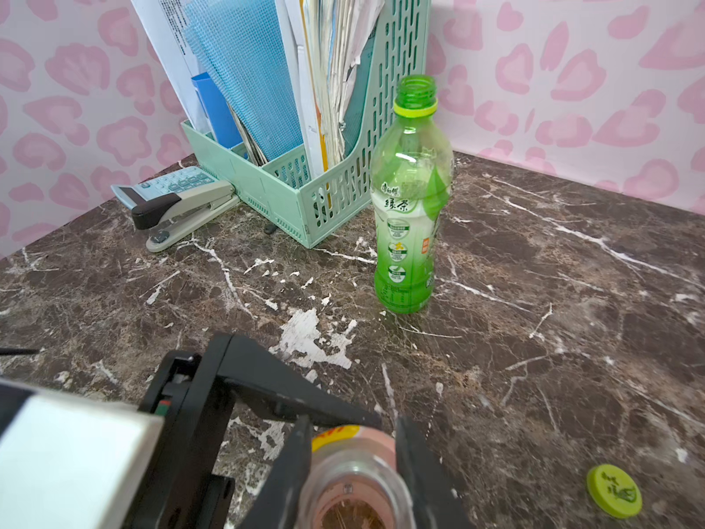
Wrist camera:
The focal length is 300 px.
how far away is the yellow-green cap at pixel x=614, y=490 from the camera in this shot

~21.9 centimetres

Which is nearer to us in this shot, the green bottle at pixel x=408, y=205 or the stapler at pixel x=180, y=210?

the green bottle

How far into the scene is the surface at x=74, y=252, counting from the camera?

~45.7 centimetres

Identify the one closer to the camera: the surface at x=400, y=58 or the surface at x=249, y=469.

the surface at x=249, y=469

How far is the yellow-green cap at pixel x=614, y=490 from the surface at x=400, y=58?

~45.8 centimetres

